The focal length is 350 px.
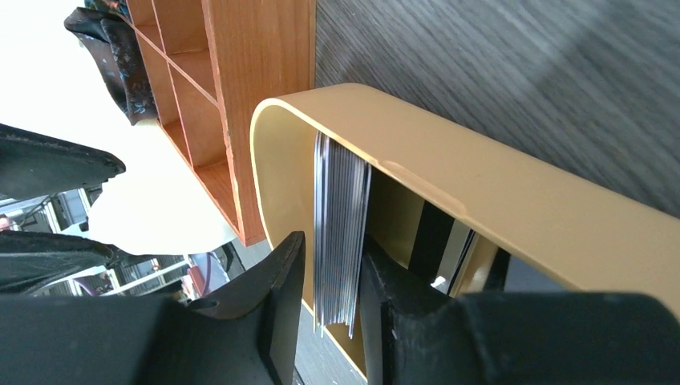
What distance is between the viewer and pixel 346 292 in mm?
127

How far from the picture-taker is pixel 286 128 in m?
0.147

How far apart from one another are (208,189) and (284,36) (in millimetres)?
131

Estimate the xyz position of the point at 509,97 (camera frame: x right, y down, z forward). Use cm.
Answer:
(4.9, -2.8, 9.8)

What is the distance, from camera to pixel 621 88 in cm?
7.6

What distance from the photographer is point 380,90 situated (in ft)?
0.456

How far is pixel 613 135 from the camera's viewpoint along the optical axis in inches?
3.17

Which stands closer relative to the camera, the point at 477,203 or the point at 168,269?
the point at 477,203

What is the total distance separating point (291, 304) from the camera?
10.0cm

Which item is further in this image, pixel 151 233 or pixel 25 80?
pixel 25 80

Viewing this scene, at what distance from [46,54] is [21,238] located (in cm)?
54.7

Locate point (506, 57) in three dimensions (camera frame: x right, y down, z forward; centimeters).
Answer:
(4.7, -3.8, 9.4)

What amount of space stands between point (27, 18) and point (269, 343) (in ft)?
2.068

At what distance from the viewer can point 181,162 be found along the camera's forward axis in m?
0.337

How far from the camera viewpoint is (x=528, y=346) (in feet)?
0.101

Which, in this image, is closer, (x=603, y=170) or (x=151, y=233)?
(x=603, y=170)

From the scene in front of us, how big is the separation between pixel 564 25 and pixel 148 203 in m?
0.358

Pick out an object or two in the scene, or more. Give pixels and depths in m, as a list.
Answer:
- oval tan dish (481,192): 0.075 m
